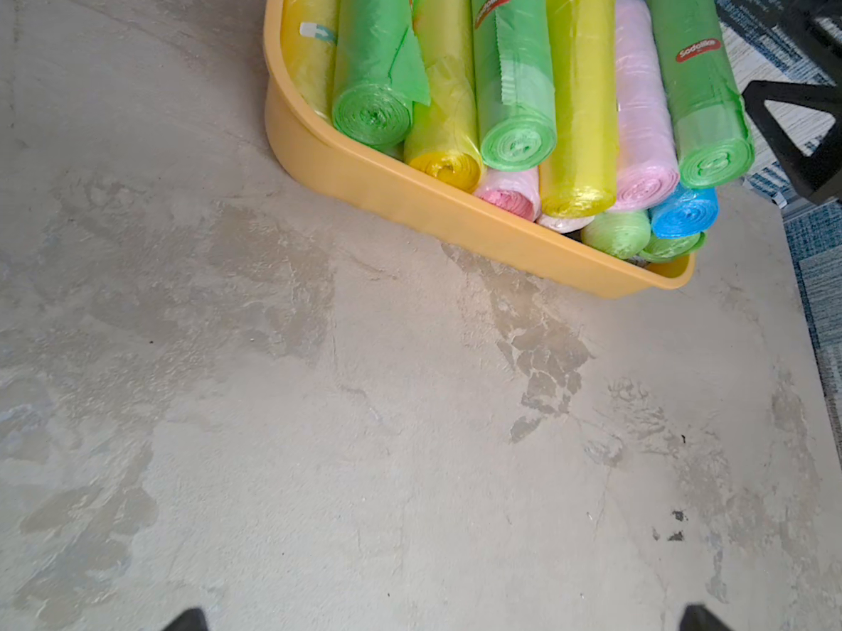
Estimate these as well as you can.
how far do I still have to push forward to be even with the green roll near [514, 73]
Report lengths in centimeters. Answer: 21.7cm more.
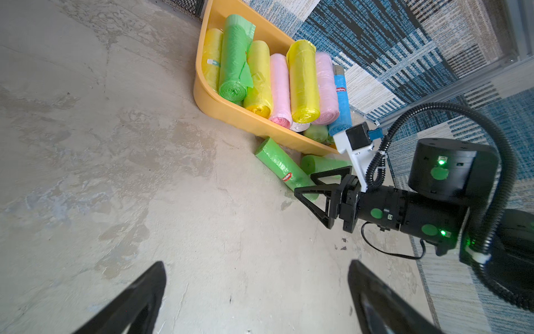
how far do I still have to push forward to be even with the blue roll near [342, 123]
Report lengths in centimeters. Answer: 28.4cm more.
